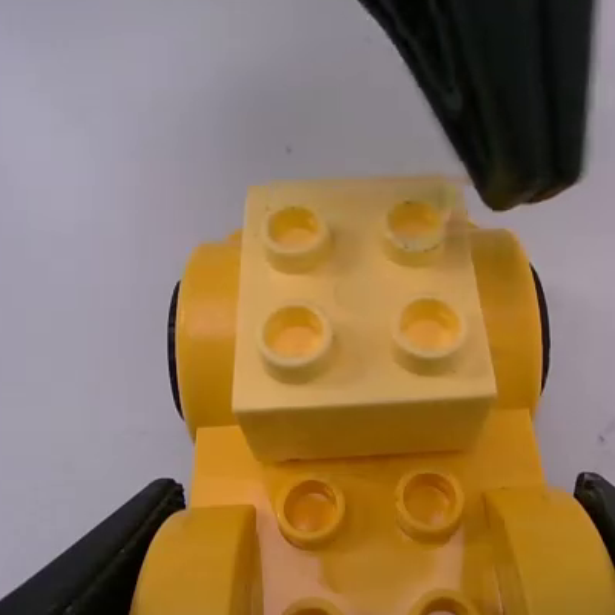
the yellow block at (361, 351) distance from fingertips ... 3.4 cm.
